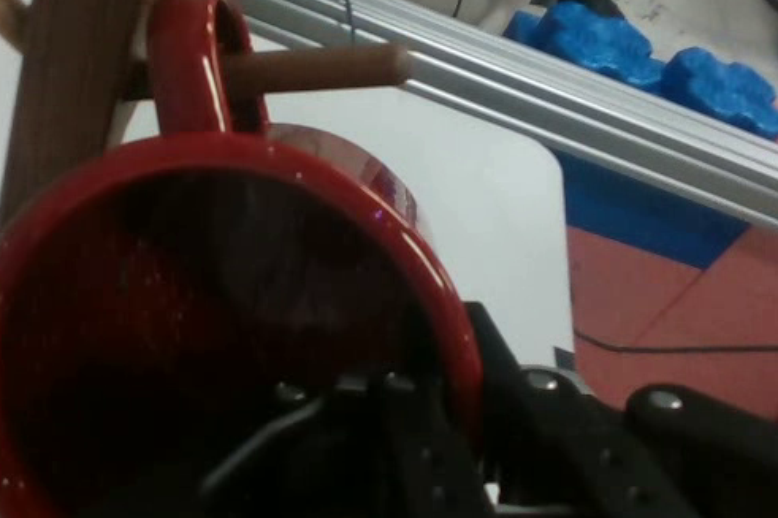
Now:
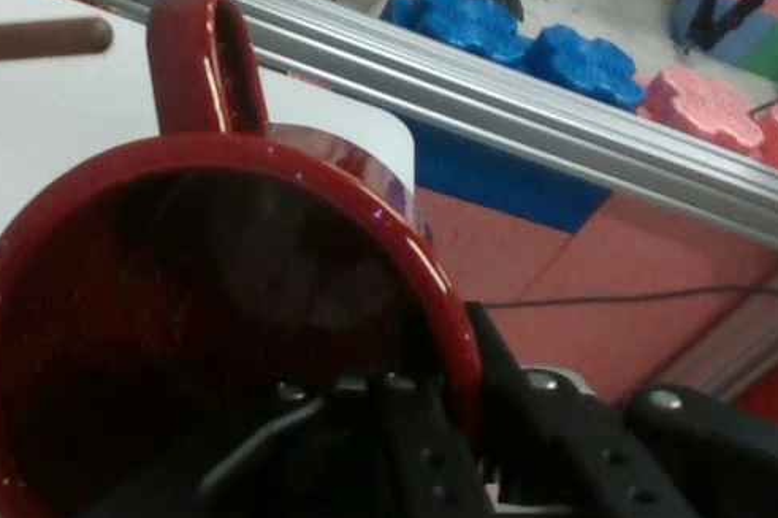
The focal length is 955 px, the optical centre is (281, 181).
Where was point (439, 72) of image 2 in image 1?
[575, 96]
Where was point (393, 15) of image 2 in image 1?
[519, 34]
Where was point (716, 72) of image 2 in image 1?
out of view
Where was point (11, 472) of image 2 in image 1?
on the gripper
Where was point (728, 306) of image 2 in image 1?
out of view
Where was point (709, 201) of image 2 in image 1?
out of view
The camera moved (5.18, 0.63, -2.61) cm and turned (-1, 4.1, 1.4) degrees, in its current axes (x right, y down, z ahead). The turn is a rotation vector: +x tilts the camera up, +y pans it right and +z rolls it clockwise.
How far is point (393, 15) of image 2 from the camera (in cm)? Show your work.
Same point in image 1: (519, 34)
Lens distortion: small
Corrected for the turn = (519, 34) rotated by (1, -4.1, -1.4) degrees = (444, 14)
Disparity in x = 444 − 393 = 51 px
Pixels from centre = 444 − 281 = 163 px
Depth = (focal length × move right − pixels from centre × move ahead) ÷ disparity = (955 × 5.18 − 163 × (-2.61)) ÷ 51 = (4946.9 − (-425.43)) ÷ 51 = 5372.33 ÷ 51 = 105.3 cm
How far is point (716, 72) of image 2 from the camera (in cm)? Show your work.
Same point in image 1: out of view, so can't triangulate
Depth ≈ 245.7 cm
